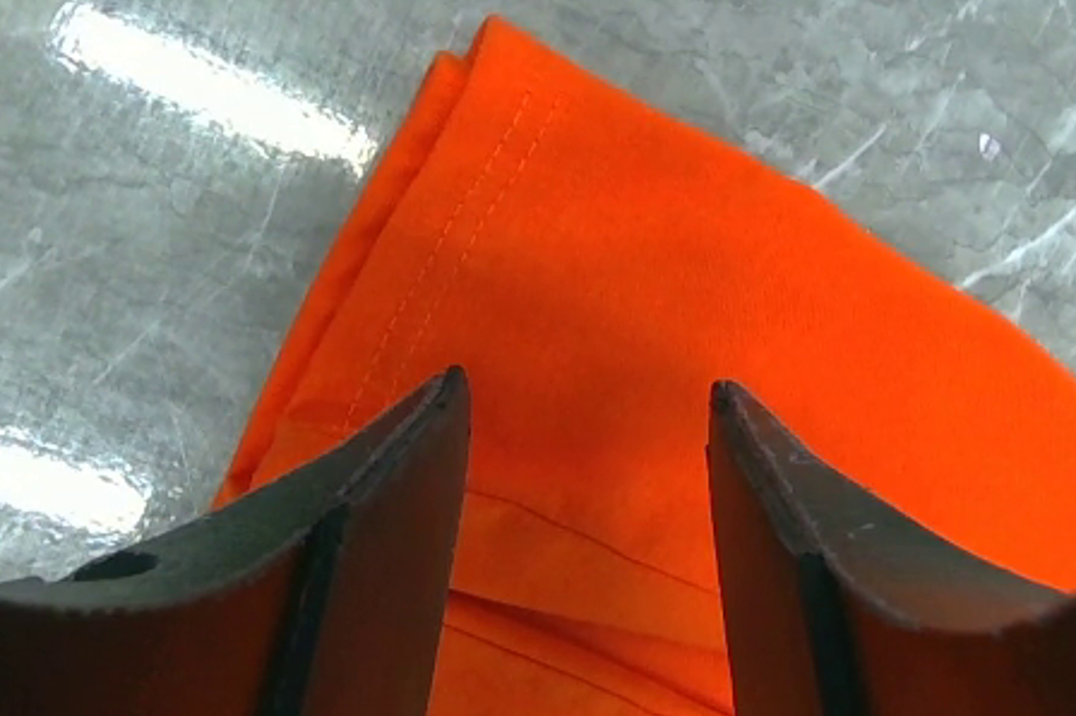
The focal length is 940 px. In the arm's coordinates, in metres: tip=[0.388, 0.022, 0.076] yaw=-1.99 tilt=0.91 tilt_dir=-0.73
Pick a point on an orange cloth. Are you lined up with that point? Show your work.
Orange cloth: pixel (548, 239)
Going straight down, the gripper lands at: (501, 359)
Error right in the image ≈ 0.009 m
Error up in the image ≈ 0.026 m
Image right, in the arm's axes = (cos(yaw), sin(yaw)) = (cos(-1.99), sin(-1.99)) = (-0.407, -0.913)
Image up, in the arm's axes = (-sin(yaw), cos(yaw)) = (0.913, -0.407)
Move = error right × image right + error up × image up = 0.009 × (-0.407, -0.913) + 0.026 × (0.913, -0.407) = (0.020, -0.019) m
New position = tip + move = (0.388, 0.022) + (0.020, -0.019) = (0.408, 0.003) m
Length of the move = √(0.020² + (-0.019)²) = 0.028 m
Lined up (within 0.02 m)? 0.028 ≥ 0.02, so no
